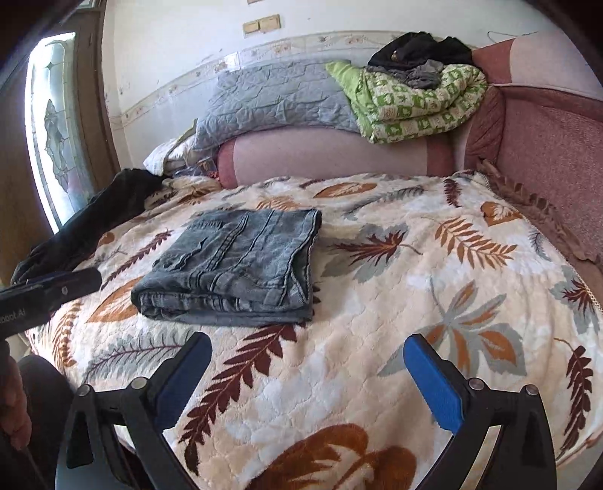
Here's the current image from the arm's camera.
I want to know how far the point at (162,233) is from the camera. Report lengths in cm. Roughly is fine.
Depth: 47 cm.
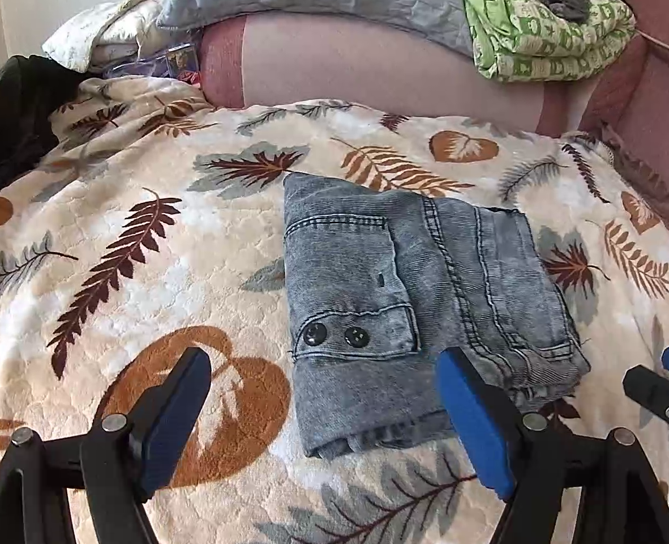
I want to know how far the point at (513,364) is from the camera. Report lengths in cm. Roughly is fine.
Depth: 18 cm.
